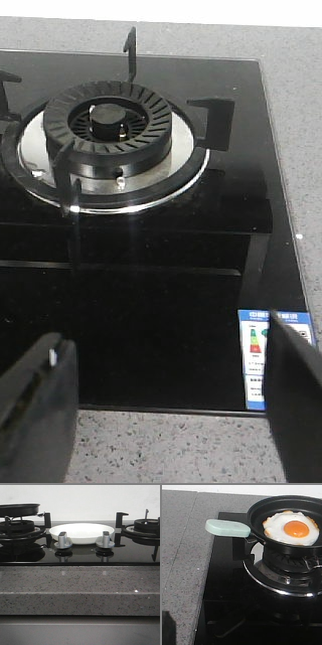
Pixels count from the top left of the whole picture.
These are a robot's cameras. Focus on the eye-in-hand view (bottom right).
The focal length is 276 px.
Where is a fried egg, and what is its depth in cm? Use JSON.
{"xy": [292, 529], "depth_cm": 42.9}
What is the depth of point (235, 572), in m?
0.461
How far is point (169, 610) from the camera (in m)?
0.396
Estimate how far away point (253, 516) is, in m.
0.446
